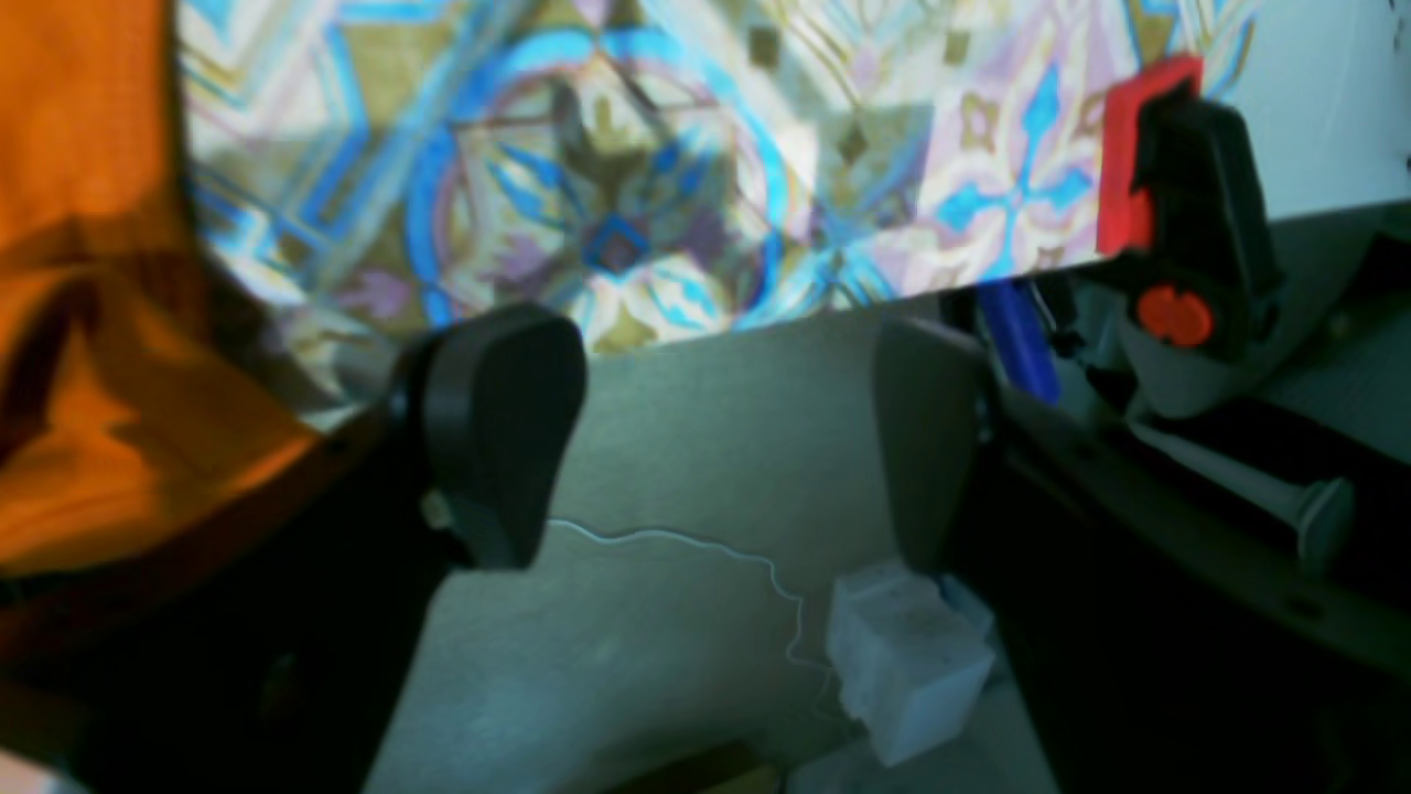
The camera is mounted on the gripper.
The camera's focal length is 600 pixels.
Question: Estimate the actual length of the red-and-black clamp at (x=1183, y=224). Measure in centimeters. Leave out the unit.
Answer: 8.9

